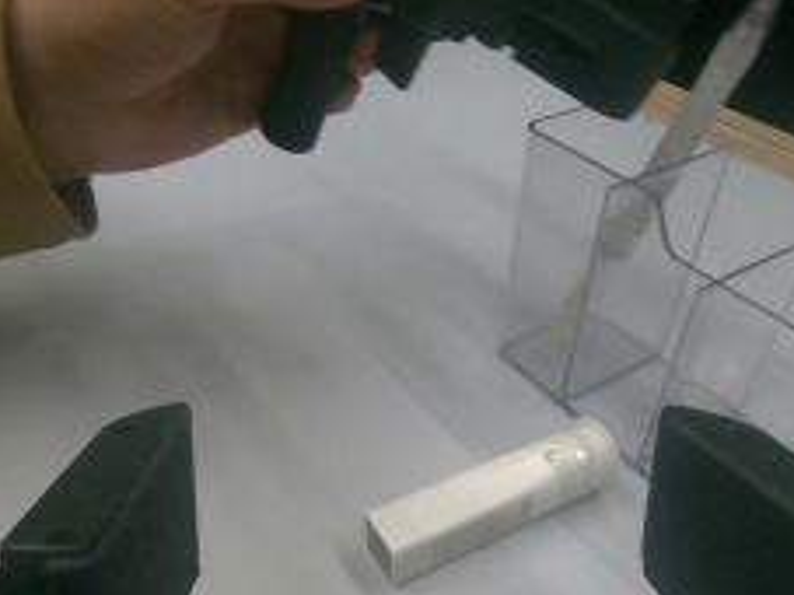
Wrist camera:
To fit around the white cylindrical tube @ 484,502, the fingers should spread 0.02 meters.
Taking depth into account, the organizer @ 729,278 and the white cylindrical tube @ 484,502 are 0.10 meters apart.
